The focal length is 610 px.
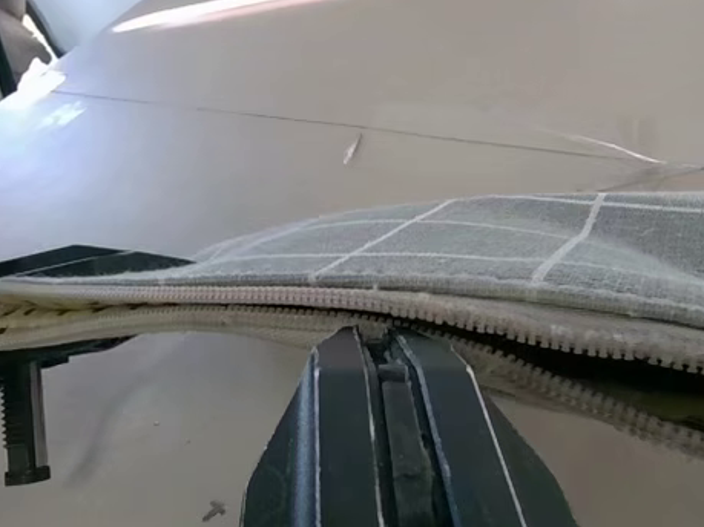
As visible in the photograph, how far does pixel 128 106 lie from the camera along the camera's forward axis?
51.4cm

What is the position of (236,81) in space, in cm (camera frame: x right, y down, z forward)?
(-8.8, -13.9, 46.2)

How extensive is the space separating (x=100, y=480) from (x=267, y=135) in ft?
0.76

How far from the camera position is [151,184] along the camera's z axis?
0.39m

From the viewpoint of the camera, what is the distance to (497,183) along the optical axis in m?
0.27

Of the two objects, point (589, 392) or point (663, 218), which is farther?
point (663, 218)

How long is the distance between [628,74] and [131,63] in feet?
1.57

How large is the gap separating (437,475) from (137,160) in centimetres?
41.3

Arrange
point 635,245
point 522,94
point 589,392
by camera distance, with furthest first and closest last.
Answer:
point 522,94, point 635,245, point 589,392

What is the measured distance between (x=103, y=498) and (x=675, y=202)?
0.21m

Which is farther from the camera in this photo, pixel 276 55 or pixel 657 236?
pixel 276 55

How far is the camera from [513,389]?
0.09 meters

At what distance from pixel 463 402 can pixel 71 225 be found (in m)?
0.38

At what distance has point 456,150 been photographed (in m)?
0.30

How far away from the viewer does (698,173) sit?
24.0cm

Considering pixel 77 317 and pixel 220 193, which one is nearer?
pixel 77 317

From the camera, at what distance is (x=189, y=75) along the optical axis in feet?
1.67

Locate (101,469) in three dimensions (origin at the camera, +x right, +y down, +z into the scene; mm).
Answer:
(-99, 82, 229)

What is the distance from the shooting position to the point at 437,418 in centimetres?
6.7

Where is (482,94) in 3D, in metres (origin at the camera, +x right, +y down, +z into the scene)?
(0.069, -0.090, 0.329)

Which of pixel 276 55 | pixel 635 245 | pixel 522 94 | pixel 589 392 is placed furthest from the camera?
pixel 276 55

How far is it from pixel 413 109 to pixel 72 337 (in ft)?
0.78

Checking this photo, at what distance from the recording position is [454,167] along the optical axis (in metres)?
0.29
